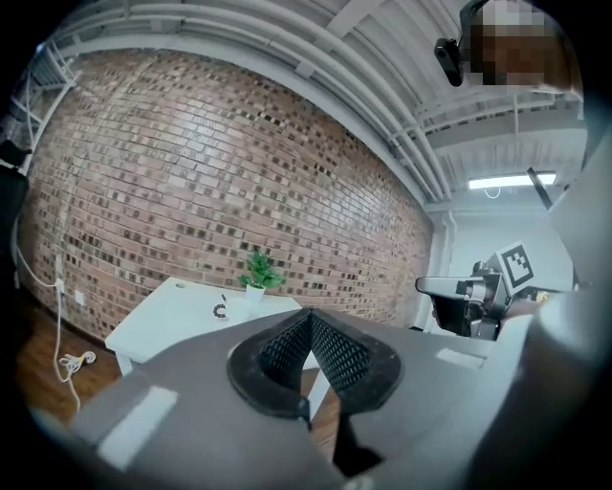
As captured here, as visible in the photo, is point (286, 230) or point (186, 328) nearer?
point (186, 328)

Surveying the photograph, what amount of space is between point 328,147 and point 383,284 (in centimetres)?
161.7

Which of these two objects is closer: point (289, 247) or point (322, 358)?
point (322, 358)

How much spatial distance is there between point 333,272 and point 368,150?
134.5cm

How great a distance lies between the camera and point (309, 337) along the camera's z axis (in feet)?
0.32

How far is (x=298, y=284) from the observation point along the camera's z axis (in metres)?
1.04

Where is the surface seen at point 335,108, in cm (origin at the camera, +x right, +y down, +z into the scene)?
(27.2, -130.7, 110.0)

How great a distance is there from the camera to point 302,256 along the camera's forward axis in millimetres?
1044

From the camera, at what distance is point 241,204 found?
0.81 m

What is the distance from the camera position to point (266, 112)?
0.81 meters

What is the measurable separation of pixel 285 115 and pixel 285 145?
0.925 feet

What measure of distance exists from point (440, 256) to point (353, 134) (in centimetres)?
304.7

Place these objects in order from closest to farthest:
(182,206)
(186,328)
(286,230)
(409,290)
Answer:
(186,328) → (182,206) → (286,230) → (409,290)

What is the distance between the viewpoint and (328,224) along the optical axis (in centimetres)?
113.8

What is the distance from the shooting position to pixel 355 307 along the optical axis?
1381 millimetres

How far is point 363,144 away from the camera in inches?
51.96

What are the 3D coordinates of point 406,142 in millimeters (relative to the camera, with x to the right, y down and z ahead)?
(1078, -1086, 1195)

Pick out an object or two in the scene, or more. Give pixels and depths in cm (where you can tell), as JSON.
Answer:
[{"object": "spoon", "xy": [221, 311], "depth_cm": 47.1}, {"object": "table", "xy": [158, 324]}, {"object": "potted plant", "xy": [259, 273], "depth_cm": 74.8}]
